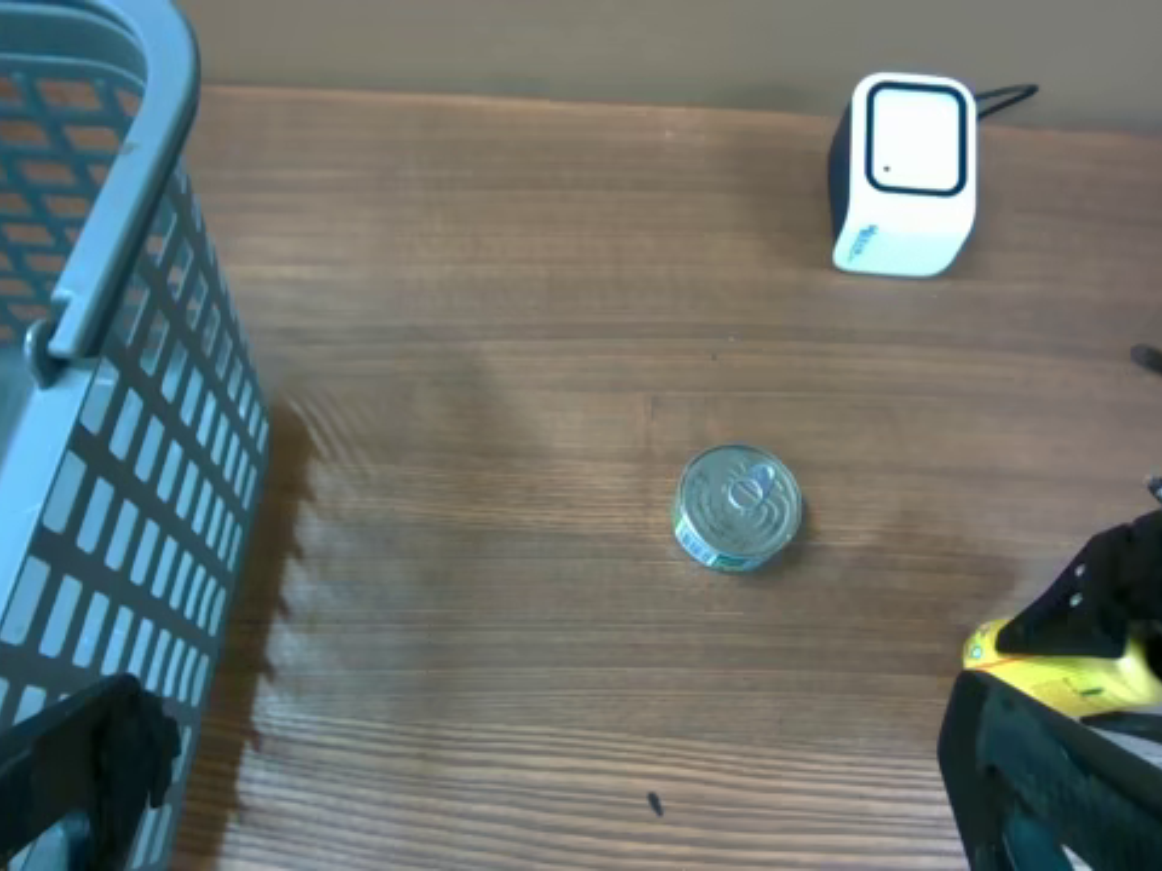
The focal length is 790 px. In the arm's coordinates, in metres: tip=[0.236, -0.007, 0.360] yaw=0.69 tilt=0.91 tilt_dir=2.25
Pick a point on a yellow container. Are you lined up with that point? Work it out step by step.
Yellow container: pixel (1085, 685)
Spot straight below the gripper: (537, 796)
Offset right in the picture: about 0.263 m
Offset up in the picture: about 0.047 m
Picture right, in the arm's axes = (cos(yaw), sin(yaw)) = (cos(0.69), sin(0.69)) = (0.771, 0.637)
Picture up, in the arm's axes = (-sin(yaw), cos(yaw)) = (-0.637, 0.771)
Move = offset right * picture right + offset up * picture up = 0.263 * (0.771, 0.637) + 0.047 * (-0.637, 0.771) = (0.173, 0.204) m
Target = tip + move = (0.236, -0.007) + (0.173, 0.204) = (0.409, 0.197) m
Length of the move = sqrt(0.173^2 + 0.204^2) = 0.267 m
Lined up (within 0.02 m)? 0.267 >= 0.02, so no
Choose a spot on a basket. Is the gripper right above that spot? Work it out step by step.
Basket: pixel (25, 427)
Spot straight below the gripper: (537, 796)
Offset right in the picture: about -0.149 m
Offset up in the picture: about 0.088 m
Picture right, in the arm's axes = (cos(yaw), sin(yaw)) = (cos(0.69), sin(0.69)) = (0.771, 0.637)
Picture up, in the arm's axes = (-sin(yaw), cos(yaw)) = (-0.637, 0.771)
Move = offset right * picture right + offset up * picture up = -0.149 * (0.771, 0.637) + 0.088 * (-0.637, 0.771) = (-0.171, -0.027) m
Target = tip + move = (0.236, -0.007) + (-0.171, -0.027) = (0.065, -0.034) m
Length of the move = sqrt((-0.171)^2 + (-0.027)^2) = 0.173 m
Lined up (within 0.02 m)? 0.173 >= 0.02, so no
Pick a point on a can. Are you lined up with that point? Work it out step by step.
Can: pixel (739, 497)
Spot straight below the gripper: (537, 796)
Offset right in the picture: about 0.120 m
Offset up in the picture: about 0.166 m
Picture right, in the arm's axes = (cos(yaw), sin(yaw)) = (cos(0.69), sin(0.69)) = (0.771, 0.637)
Picture up, in the arm's axes = (-sin(yaw), cos(yaw)) = (-0.637, 0.771)
Move = offset right * picture right + offset up * picture up = 0.120 * (0.771, 0.637) + 0.166 * (-0.637, 0.771) = (-0.013, 0.204) m
Target = tip + move = (0.236, -0.007) + (-0.013, 0.204) = (0.223, 0.197) m
Length of the move = sqrt((-0.013)^2 + 0.204^2) = 0.204 m
Lined up (within 0.02 m)? 0.204 >= 0.02, so no
